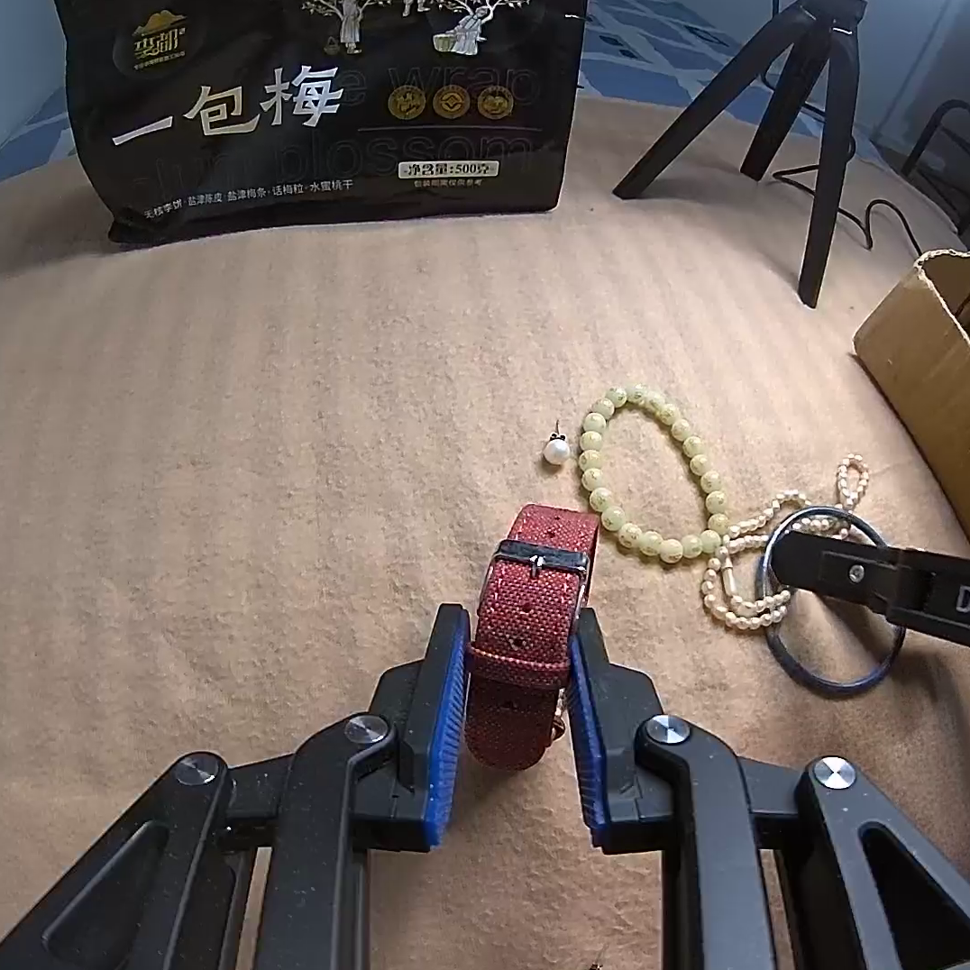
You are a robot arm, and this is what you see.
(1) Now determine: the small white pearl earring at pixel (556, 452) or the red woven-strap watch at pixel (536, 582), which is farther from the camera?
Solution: It's the small white pearl earring.
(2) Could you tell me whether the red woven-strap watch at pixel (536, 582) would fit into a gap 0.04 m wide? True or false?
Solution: True.
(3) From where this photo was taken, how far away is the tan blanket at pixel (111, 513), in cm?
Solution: About 15.1 cm from the camera.
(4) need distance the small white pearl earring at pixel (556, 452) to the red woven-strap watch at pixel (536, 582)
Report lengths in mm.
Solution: Estimated: 79 mm.
